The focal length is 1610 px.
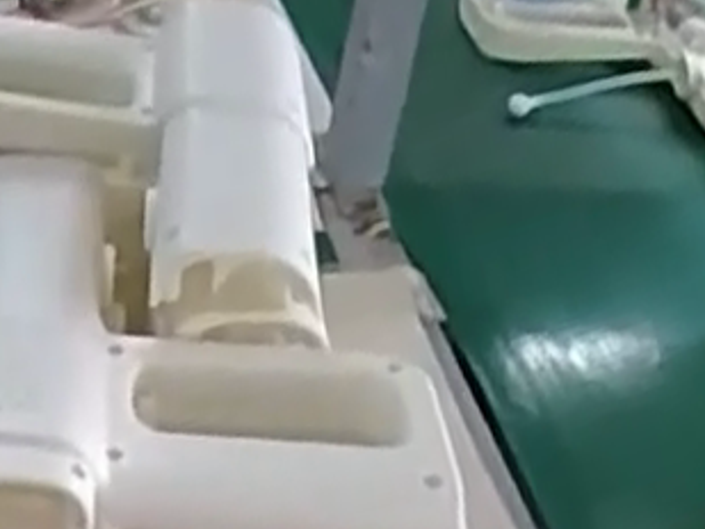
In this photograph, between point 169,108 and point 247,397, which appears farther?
point 169,108

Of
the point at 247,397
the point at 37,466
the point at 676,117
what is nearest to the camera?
the point at 37,466

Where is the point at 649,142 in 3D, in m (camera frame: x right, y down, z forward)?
(0.194, -0.081, 1.084)

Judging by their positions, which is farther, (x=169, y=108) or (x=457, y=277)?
(x=457, y=277)

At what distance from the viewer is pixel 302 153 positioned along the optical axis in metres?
0.669

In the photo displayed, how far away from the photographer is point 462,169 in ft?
3.465

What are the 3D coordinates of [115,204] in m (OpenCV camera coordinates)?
(-0.102, -0.026, 0.685)

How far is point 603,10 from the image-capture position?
1187 millimetres

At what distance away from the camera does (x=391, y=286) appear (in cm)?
82.1

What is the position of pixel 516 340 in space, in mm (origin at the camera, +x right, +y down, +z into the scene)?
(122, 57, 1233)

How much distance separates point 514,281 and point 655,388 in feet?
0.456

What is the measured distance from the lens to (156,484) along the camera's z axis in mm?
530

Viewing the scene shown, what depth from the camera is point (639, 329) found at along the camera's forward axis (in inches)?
46.69

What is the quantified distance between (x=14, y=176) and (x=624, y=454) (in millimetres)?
708

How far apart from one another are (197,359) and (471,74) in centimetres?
60.2

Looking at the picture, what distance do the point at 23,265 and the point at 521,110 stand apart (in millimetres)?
533

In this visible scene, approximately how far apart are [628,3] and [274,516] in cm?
75.8

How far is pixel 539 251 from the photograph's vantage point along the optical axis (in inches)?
44.77

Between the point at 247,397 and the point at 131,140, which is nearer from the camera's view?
the point at 247,397

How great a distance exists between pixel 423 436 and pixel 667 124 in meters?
0.589

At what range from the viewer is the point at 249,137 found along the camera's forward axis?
2.168ft

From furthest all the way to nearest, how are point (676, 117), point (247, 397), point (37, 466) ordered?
point (676, 117) > point (247, 397) > point (37, 466)

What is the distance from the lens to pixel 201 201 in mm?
657
